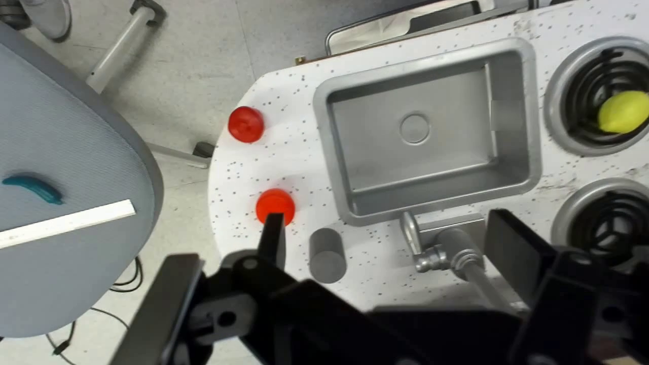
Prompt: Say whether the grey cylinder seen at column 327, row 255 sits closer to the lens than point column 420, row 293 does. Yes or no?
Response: Yes

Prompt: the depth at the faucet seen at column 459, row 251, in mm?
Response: ~410 millimeters

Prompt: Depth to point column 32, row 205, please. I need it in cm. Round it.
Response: ~55 centimeters

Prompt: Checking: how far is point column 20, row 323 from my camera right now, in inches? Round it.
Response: ~25 inches

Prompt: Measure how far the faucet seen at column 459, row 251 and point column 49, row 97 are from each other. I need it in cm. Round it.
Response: ~55 centimeters

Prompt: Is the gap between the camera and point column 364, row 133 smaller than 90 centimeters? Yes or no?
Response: Yes

